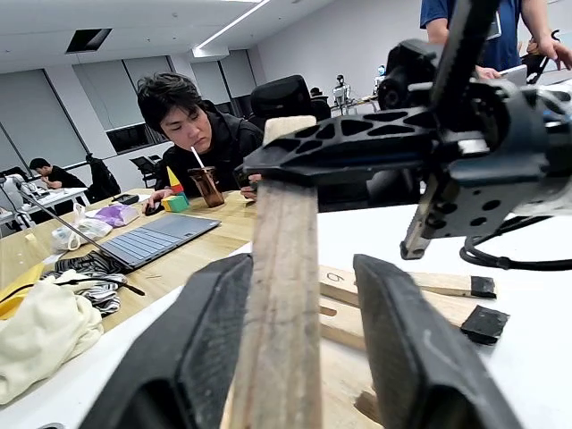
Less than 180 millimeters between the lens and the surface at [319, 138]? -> yes
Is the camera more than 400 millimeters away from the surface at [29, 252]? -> yes
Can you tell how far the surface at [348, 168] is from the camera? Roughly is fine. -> 107 millimeters
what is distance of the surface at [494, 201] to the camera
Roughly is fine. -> 102 millimeters
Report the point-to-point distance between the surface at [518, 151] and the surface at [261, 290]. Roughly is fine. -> 107 millimeters
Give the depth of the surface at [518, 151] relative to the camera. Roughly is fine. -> 100 millimeters
